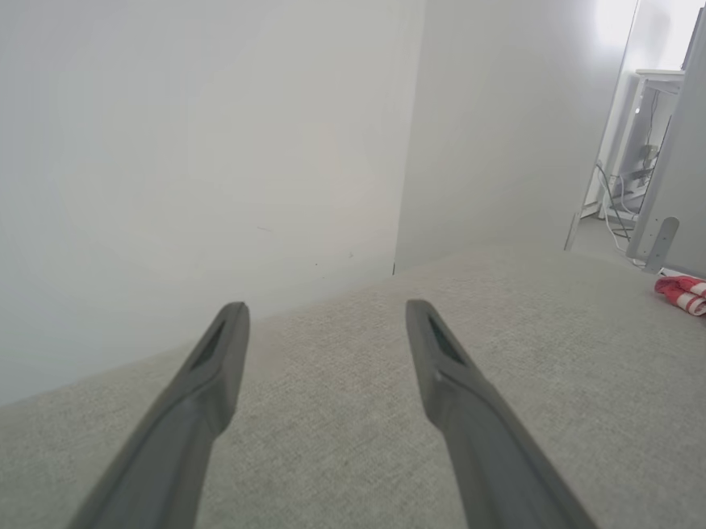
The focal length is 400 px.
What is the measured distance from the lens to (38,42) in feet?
0.883

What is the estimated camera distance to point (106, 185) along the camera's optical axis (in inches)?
13.23

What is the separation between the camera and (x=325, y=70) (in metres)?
0.451

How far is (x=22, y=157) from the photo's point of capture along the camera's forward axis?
0.288 m

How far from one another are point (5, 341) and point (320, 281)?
0.347m

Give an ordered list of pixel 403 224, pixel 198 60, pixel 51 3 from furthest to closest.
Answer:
1. pixel 403 224
2. pixel 198 60
3. pixel 51 3

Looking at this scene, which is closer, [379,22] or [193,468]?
[193,468]

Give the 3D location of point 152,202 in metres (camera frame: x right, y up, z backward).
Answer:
(-0.192, 0.060, -0.368)

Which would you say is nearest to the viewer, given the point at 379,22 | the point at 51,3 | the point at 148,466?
the point at 148,466

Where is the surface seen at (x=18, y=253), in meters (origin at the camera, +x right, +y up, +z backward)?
(-0.275, 0.009, -0.307)

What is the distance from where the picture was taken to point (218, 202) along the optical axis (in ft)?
1.358

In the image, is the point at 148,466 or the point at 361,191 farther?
the point at 361,191

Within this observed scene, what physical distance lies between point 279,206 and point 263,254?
2.39 inches

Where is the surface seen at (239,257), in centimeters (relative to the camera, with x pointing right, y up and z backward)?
(-13.1, 0.9, -45.3)

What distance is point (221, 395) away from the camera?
7.8cm

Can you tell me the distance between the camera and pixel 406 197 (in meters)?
0.626

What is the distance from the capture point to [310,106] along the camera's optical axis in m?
0.454

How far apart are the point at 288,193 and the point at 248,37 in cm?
17.1

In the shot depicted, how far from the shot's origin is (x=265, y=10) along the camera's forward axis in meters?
0.377

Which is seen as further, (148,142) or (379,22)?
(379,22)

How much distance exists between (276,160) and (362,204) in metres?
0.160

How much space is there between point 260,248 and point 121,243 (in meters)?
0.152

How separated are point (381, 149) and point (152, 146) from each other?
30.9cm
